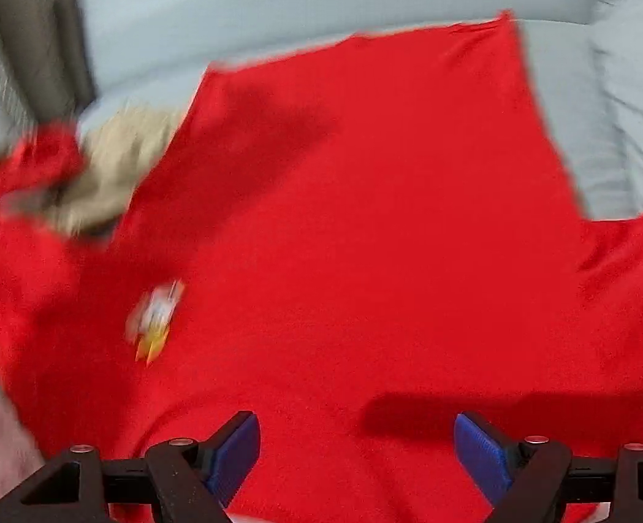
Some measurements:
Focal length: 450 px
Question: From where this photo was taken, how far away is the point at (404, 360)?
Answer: roughly 8.4 in

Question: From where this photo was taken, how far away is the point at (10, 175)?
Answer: roughly 16.6 in

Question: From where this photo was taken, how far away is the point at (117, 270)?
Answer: roughly 12.8 in

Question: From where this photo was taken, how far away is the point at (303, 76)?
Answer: roughly 19.6 in

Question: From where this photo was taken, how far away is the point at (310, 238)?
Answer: roughly 12.2 in

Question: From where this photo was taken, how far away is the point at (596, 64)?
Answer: roughly 15.8 in

